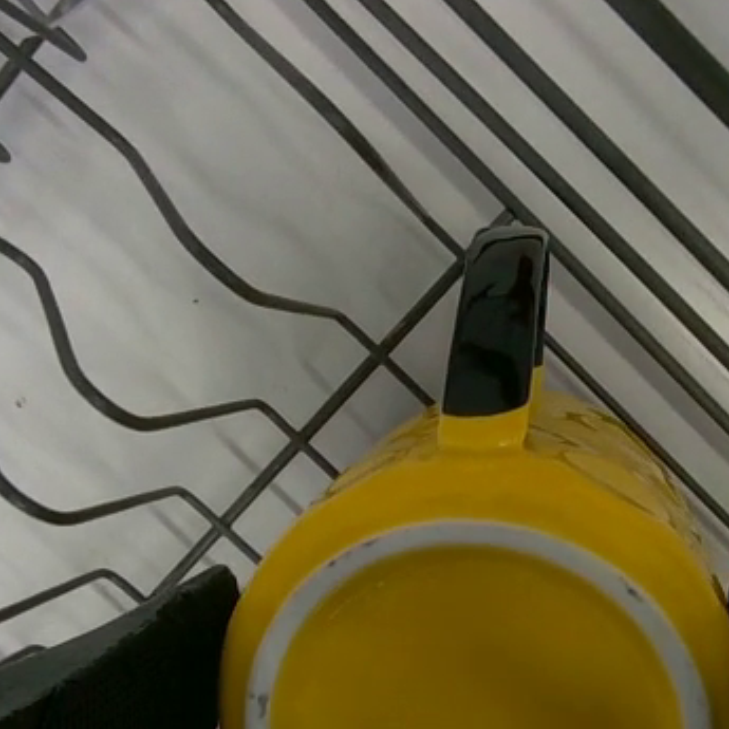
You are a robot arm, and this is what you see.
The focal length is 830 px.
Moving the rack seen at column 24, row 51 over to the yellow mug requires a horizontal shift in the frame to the right.
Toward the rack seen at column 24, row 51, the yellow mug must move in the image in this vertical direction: up.
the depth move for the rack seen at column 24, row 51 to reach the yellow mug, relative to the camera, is closer
